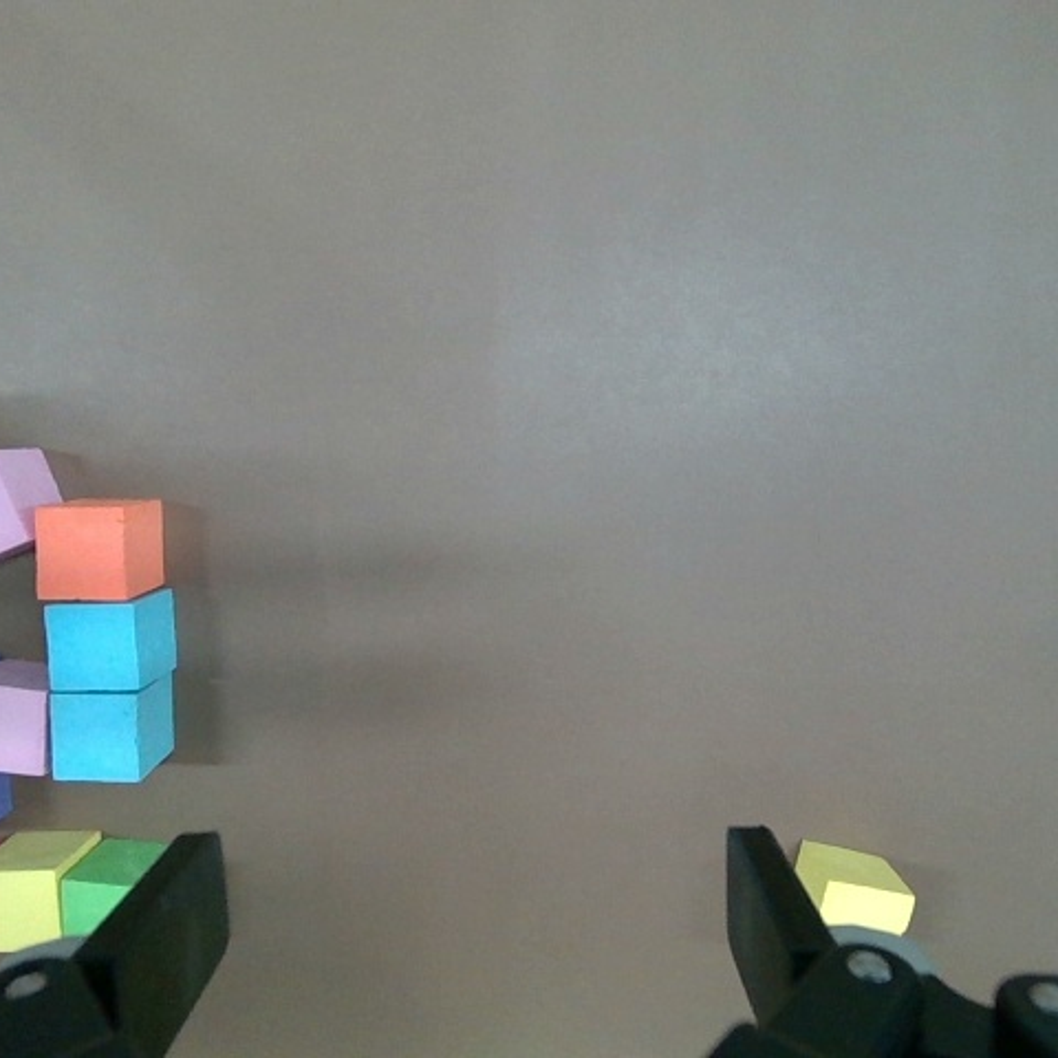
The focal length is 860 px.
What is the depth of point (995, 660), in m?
0.615
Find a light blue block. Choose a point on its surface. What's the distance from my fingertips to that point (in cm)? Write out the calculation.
Where the fingertips would meet: pixel (477, 843), depth ≈ 16.4 cm
Light blue block: pixel (104, 644), depth ≈ 56.4 cm
Ahead = object depth − fingertip depth = 56.4 − 16.4 = 40.0 cm
Right of the fingertips ≈ -27.5 cm
Down from the fingertips ≈ 1.5 cm
Total distance = √(ahead² + right² + down²) = √(40.0² + (-27.5)² + 1.5²) = 48.6 cm
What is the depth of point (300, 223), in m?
0.586
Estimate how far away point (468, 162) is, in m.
0.580
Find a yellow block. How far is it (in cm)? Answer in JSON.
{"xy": [12, 887], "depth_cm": 58.2}
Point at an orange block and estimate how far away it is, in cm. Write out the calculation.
Pixel: (100, 552)
Edge pixels: (100, 501), (100, 600)
Apparent span = 600 − 501 = 99 px
Actual span ≈ 6.5 cm
Distance = focal length × actual span / apparent span = 860 × 6.5 / 99 = 56.5 cm
